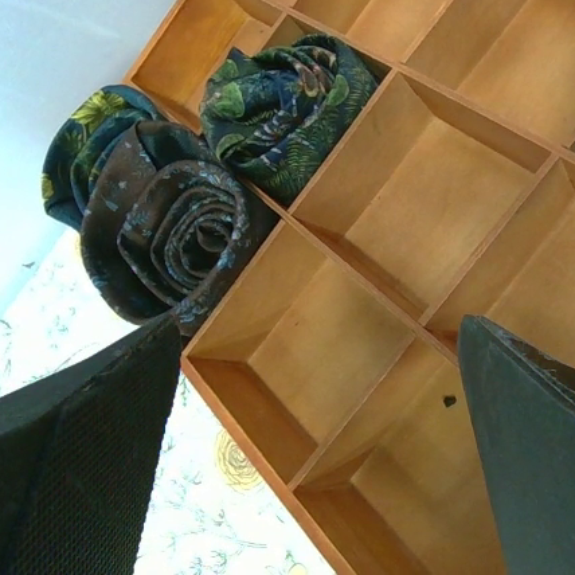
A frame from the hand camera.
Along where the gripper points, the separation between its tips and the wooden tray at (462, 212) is 11cm.
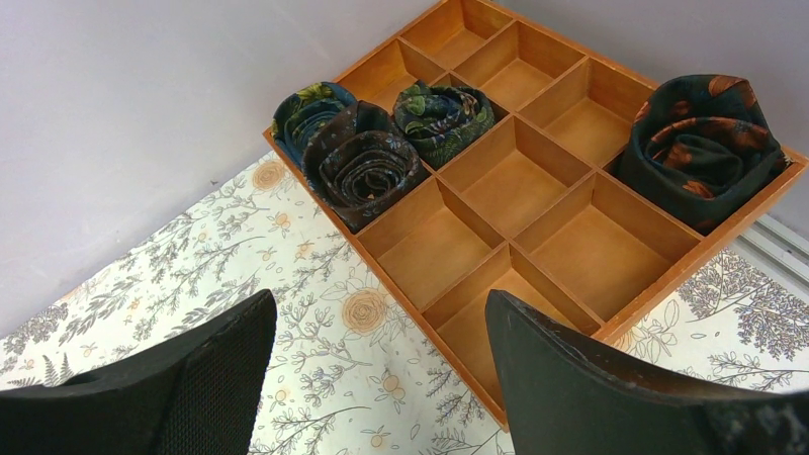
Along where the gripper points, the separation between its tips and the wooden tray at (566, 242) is 14cm.
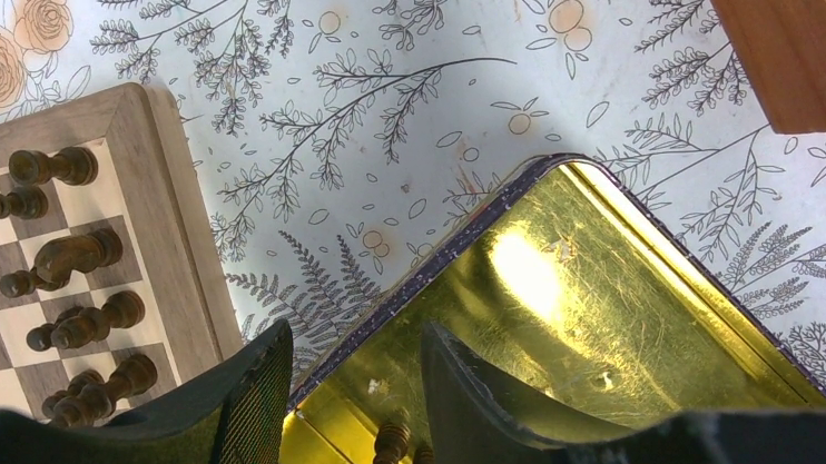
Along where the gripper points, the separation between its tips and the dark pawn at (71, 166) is 8cm.
